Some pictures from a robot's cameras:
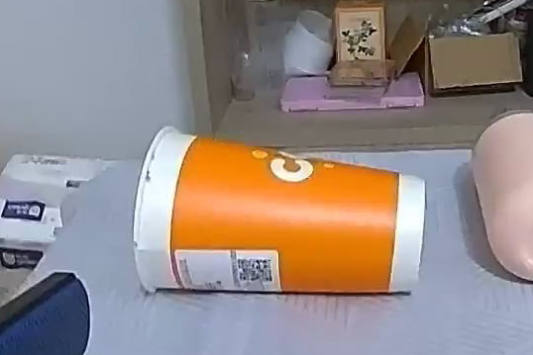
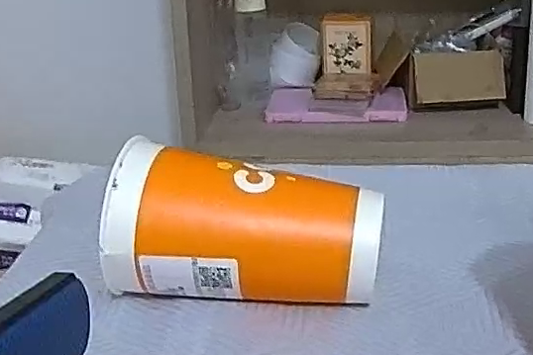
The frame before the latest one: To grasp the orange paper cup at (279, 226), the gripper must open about 3 inches.
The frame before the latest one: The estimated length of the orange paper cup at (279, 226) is 5 inches.
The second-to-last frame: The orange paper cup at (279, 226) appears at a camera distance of 14 inches.
